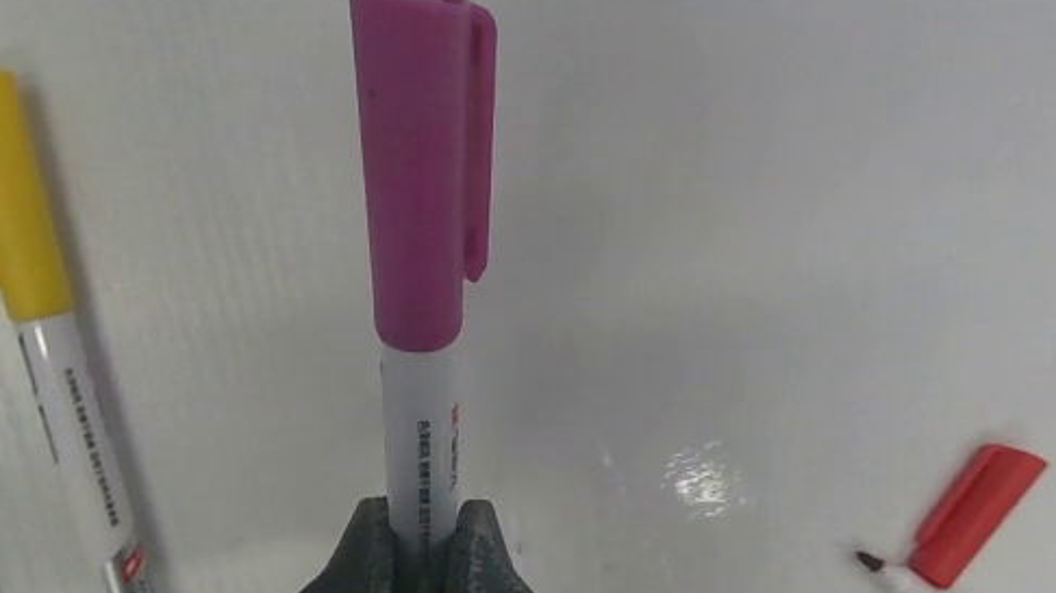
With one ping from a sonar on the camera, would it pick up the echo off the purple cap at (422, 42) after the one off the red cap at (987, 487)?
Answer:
No
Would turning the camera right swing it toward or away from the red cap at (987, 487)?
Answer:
Toward
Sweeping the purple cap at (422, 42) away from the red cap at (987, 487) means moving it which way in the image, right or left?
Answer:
Left
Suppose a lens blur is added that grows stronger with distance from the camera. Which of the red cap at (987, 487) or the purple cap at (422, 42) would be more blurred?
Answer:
The red cap
